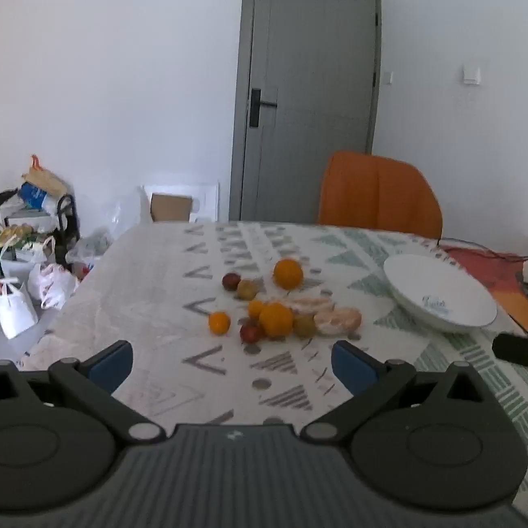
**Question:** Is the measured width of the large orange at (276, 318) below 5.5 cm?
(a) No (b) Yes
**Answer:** b

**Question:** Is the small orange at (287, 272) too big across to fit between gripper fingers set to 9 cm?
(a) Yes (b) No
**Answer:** b

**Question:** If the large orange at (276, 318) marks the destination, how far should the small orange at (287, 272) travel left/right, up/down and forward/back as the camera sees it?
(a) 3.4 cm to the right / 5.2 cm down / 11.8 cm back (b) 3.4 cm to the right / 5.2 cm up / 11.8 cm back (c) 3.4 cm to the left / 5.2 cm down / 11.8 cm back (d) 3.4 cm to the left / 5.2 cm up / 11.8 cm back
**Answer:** c

